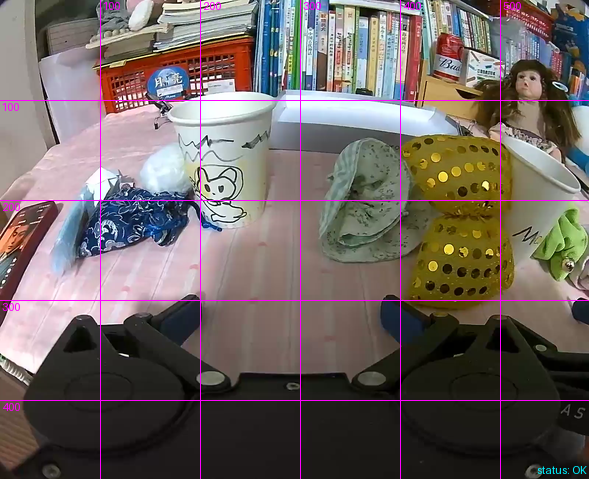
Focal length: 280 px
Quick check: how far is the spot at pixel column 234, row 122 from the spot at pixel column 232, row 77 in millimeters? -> roughly 437 millimetres
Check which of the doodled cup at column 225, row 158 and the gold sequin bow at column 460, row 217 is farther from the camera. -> the doodled cup
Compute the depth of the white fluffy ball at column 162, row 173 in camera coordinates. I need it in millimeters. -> roughly 199 millimetres
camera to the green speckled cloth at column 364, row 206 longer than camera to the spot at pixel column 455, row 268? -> yes
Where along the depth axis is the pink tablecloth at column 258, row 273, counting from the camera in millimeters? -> roughly 176 millimetres
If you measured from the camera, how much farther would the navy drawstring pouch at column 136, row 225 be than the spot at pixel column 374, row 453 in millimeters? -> roughly 142 millimetres
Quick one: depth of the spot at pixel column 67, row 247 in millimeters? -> roughly 153 millimetres
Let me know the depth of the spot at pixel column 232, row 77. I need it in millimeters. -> roughly 495 millimetres
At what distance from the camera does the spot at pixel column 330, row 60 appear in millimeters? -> roughly 513 millimetres
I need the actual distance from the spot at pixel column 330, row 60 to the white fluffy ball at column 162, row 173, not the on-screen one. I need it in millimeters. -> roughly 490 millimetres
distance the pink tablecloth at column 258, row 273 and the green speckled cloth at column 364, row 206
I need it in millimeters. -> roughly 87 millimetres
